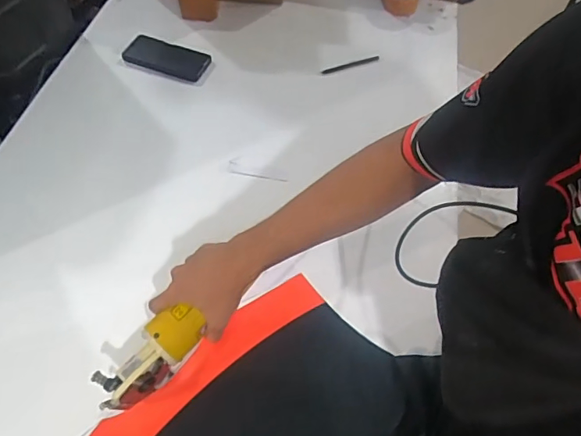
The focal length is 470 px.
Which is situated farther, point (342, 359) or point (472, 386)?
point (342, 359)

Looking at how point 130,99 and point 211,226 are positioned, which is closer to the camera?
point 211,226

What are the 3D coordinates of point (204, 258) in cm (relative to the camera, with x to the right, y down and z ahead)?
(-10.5, 4.9, 59.1)

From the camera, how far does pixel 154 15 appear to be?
3.479 ft

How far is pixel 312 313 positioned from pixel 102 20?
0.79m

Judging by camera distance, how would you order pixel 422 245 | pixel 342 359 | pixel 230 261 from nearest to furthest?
pixel 230 261, pixel 342 359, pixel 422 245

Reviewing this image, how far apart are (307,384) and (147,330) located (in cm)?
22.5

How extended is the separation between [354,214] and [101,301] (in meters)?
0.40

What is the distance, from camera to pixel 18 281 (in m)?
0.71

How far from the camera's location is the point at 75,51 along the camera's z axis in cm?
98.4

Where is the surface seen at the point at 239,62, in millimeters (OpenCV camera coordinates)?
(-105, -322, 994)

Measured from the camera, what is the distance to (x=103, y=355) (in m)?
0.65

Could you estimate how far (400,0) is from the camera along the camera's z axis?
1.08m

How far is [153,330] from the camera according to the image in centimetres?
57.5

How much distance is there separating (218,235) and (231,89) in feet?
1.14

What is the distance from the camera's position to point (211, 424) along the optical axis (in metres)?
0.62

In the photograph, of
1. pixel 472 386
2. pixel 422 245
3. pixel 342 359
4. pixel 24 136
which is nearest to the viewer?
pixel 472 386

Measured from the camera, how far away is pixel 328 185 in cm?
53.4

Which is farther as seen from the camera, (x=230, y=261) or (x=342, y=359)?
(x=342, y=359)

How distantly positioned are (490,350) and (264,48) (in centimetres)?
85.1

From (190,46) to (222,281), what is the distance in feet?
2.09

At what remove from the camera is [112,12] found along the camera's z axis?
1.07 meters

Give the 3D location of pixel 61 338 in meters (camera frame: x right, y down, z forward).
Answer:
(-0.310, 0.164, 0.667)
